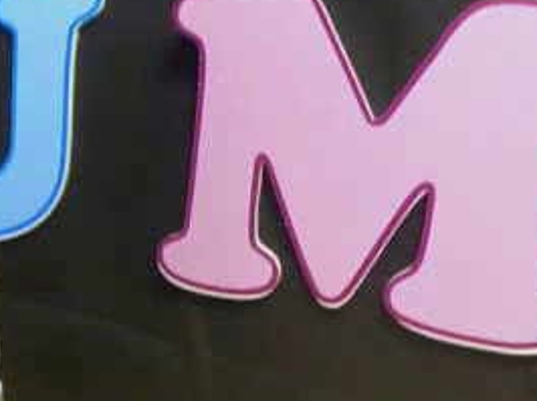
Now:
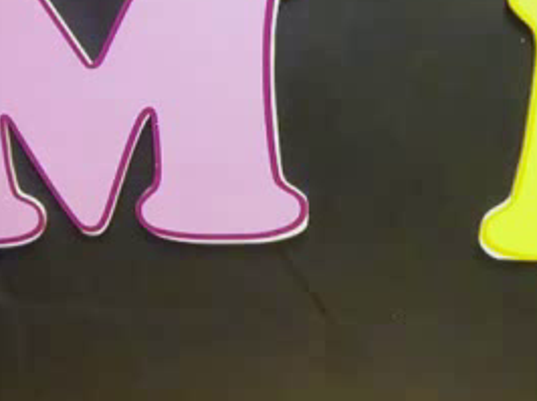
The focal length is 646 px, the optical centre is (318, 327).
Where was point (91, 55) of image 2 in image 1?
[376, 110]
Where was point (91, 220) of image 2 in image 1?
[332, 290]
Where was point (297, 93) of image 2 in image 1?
out of view
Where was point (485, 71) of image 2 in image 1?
out of view
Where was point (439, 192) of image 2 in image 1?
out of view
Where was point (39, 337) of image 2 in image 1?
[231, 397]
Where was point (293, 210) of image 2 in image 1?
out of view
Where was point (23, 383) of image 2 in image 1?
out of view
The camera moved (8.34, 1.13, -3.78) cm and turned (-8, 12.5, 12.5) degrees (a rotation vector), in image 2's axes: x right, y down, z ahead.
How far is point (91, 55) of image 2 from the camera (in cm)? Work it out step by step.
Match in image 1: (376, 110)
Lens distortion: too large to triangulate
Depth by eye ≈ 46.1 cm
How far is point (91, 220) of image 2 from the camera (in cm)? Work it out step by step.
Match in image 1: (332, 290)
Lens distortion: too large to triangulate
Depth by eye ≈ 54.1 cm
